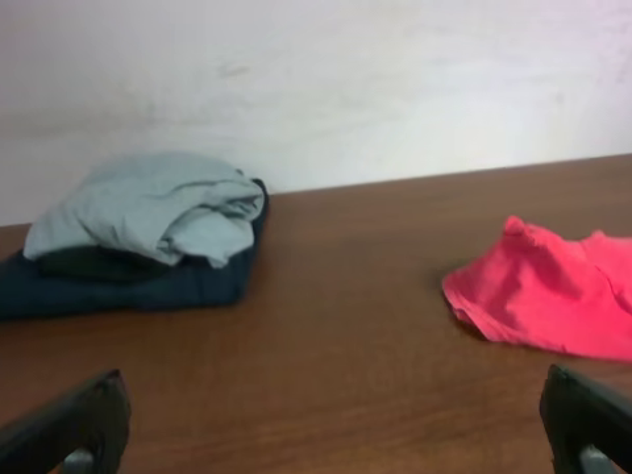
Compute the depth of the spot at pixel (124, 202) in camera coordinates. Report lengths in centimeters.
Roughly 39.0 centimeters.
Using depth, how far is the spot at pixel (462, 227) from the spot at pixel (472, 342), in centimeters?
The distance is about 19.2 centimeters.
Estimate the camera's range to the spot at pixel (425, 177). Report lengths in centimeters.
About 63.4 centimeters.
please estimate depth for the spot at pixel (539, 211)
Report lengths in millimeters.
Close to 509 millimeters.
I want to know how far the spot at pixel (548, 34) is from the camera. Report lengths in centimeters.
About 55.6 centimeters from the camera.
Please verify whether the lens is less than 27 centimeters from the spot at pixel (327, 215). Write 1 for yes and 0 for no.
0
